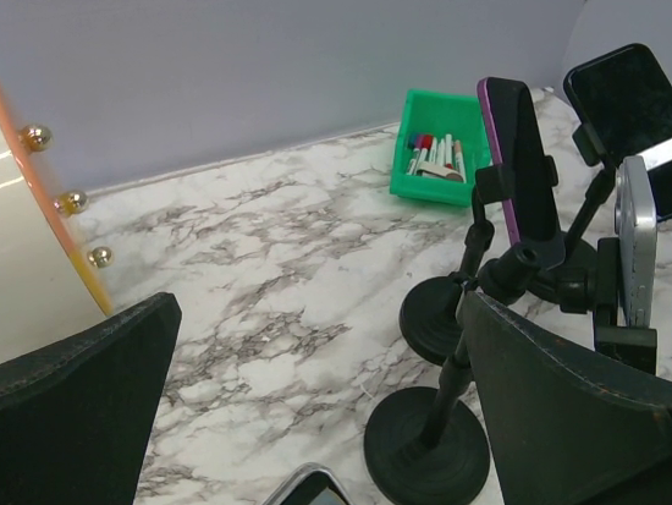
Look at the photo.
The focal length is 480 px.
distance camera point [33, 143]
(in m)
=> 0.385 metres
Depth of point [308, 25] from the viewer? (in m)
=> 0.627 metres
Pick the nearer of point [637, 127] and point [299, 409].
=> Point [637, 127]
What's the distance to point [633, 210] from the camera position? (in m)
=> 0.185 metres
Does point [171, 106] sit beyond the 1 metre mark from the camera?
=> Nope
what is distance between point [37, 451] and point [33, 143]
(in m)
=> 0.379 metres
